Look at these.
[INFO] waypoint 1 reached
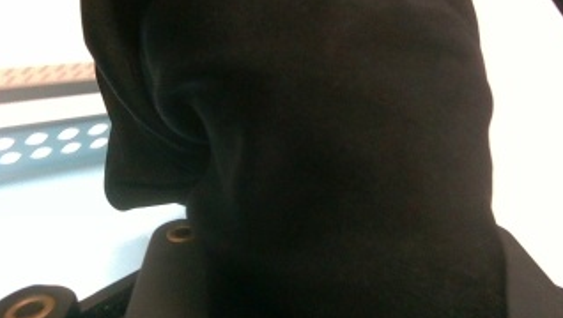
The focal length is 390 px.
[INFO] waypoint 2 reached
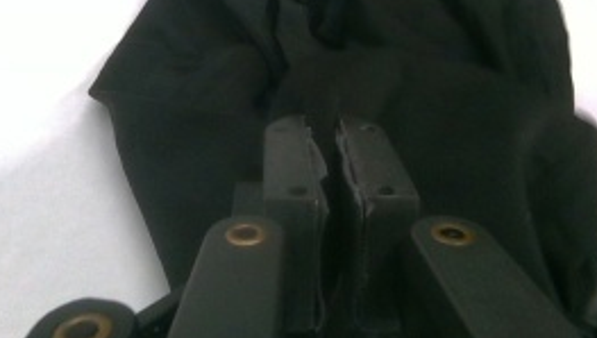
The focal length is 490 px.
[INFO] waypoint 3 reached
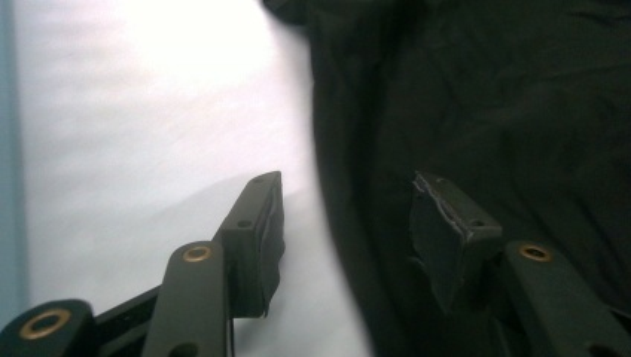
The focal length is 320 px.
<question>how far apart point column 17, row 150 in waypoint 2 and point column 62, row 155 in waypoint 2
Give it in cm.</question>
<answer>1.2 cm</answer>
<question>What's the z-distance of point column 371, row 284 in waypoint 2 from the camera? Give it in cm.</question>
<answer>8.1 cm</answer>
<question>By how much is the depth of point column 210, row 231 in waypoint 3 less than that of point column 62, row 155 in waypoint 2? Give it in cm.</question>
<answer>2.9 cm</answer>
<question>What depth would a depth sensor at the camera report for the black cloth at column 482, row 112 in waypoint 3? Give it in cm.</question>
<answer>13.1 cm</answer>
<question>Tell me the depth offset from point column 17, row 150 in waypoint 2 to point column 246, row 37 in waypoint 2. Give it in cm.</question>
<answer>3.1 cm</answer>
